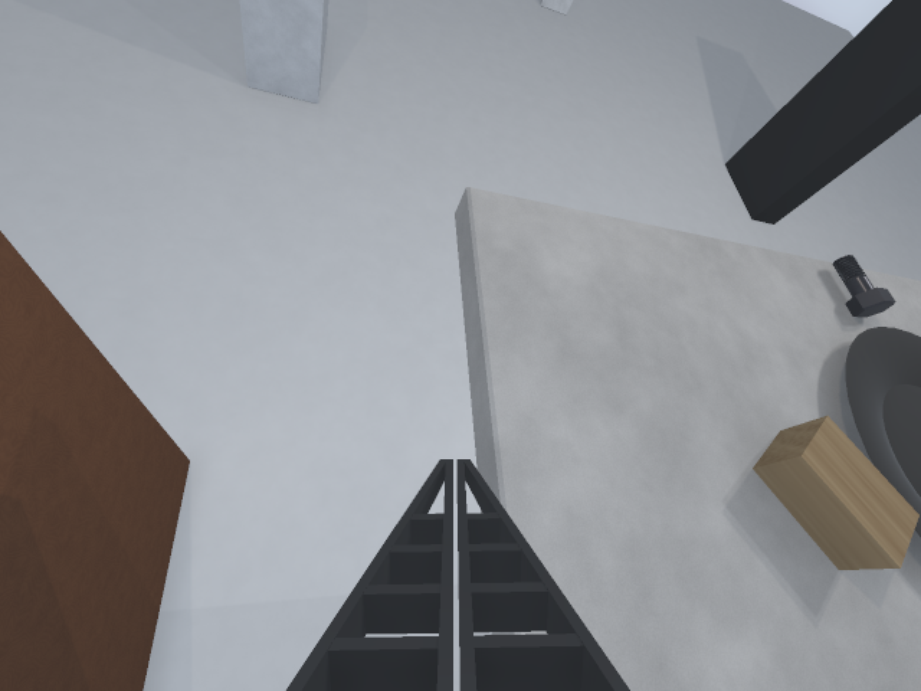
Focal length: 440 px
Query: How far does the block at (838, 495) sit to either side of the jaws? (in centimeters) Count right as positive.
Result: 20.2
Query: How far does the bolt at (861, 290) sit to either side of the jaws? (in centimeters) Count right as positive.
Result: 34.3
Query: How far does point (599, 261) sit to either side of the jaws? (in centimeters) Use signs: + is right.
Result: 10.1
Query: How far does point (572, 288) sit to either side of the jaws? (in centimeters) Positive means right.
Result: 7.6
